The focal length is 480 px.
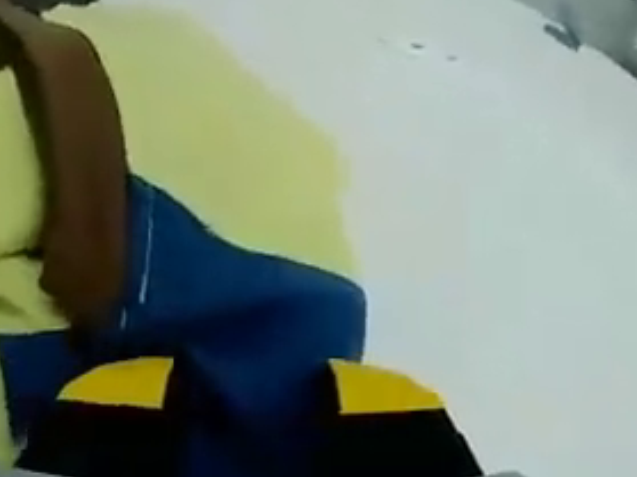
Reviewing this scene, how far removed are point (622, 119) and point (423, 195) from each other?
1.335 ft

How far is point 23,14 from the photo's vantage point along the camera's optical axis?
12.4cm

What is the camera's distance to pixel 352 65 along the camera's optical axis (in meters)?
0.310

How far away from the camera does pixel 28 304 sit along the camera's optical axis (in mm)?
99

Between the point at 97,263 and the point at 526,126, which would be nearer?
the point at 97,263

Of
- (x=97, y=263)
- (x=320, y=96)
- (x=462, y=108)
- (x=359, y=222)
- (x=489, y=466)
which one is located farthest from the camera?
(x=462, y=108)

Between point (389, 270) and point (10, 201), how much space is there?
13.6 centimetres

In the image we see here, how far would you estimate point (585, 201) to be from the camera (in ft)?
0.957

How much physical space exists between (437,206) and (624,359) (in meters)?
0.126

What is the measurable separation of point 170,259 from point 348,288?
2.26 inches

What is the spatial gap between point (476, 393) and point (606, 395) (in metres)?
0.075

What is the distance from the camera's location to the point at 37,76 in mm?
112

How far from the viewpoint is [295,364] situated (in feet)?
0.418

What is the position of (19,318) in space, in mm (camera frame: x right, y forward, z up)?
(-68, 97, -22)

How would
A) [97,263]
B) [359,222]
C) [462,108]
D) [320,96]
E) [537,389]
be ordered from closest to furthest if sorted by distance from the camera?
[97,263] < [537,389] < [359,222] < [320,96] < [462,108]

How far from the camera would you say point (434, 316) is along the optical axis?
180 millimetres

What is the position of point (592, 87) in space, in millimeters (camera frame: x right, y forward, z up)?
(355, 523, 168)

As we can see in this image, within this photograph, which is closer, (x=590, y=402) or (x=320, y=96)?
(x=590, y=402)

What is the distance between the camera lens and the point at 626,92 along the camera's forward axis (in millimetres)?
594

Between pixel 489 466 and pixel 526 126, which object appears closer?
pixel 489 466

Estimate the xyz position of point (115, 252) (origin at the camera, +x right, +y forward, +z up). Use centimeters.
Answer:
(-4.7, 10.6, -0.4)

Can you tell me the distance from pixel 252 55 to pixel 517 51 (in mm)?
364

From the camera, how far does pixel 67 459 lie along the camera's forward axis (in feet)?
0.222
